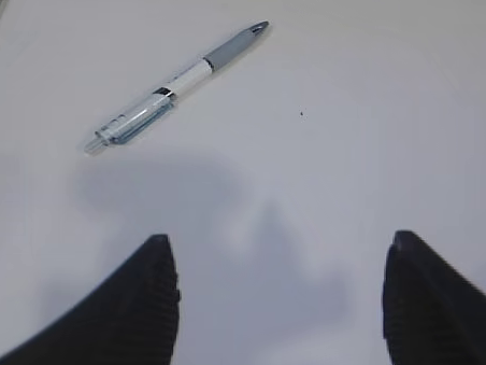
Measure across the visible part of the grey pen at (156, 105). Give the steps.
Actual size ≈ 14.4 cm
Edges: (88, 153), (266, 28)
Size in the image = sqrt((266 - 88)^2 + (153 - 28)^2) = 218 px
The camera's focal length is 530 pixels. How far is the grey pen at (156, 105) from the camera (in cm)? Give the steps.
Distance = focal length * actual size / size in the image = 530 * 14.4 / 218 = 35.0 cm
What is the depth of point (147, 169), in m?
0.320
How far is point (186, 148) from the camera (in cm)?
32.9
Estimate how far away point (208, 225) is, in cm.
30.9
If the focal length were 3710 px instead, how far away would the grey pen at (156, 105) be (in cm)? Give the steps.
Distance = focal length * actual size / size in the image = 3710 * 14.4 / 218 = 245.1 cm
